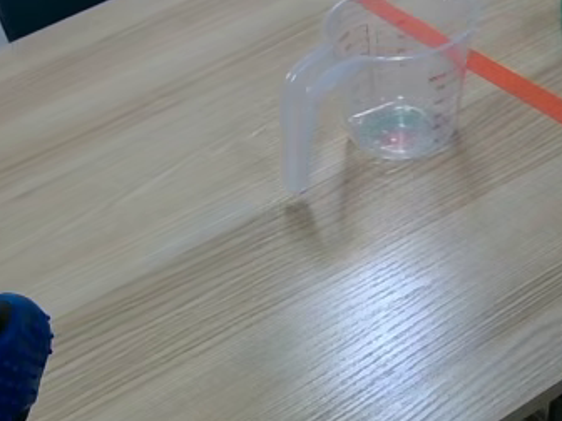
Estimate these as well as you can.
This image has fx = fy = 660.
- the depth at pixel column 248, row 386?
- About 34.0 cm.
- Does the camera see pixel column 149, row 234 from a shorter distance than pixel column 161, row 336?
- Nope.
- Please report the distance between the lens and pixel column 532, row 191.
- About 41.2 cm.
- Find the depth of pixel column 171, row 351.
- About 36.5 cm.
- Estimate how far pixel column 248, row 386 lies from pixel column 352, row 162 in the physical scene.
- About 18.4 cm.
- Depth estimate for pixel column 352, row 162, please.
- About 45.8 cm.
- Pixel column 410, row 162 — depth?
- About 44.9 cm.
- Find the distance between pixel column 171, row 351 and pixel column 410, row 162.
- About 20.3 cm.
